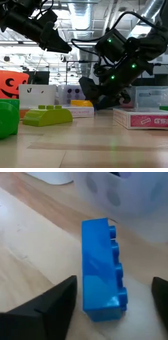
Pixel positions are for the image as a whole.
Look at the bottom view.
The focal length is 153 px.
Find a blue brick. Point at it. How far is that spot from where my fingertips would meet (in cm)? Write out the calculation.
Where the fingertips would meet: at (116, 283), depth: about 10.9 cm
Blue brick: at (102, 267), depth: about 8.6 cm
Forward = object depth - fingertip depth = 8.6 - 10.9 = -2.3 cm
Right of the fingertips: about -1.0 cm
Down from the fingertips: about -1.3 cm
Distance = sqrt(forward^2 + right^2 + down^2) = sqrt((-2.3)^2 + (-1.0)^2 + (-1.3)^2) = 2.8 cm
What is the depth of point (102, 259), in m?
0.089
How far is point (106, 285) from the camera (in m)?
0.080
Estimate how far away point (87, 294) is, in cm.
7.9
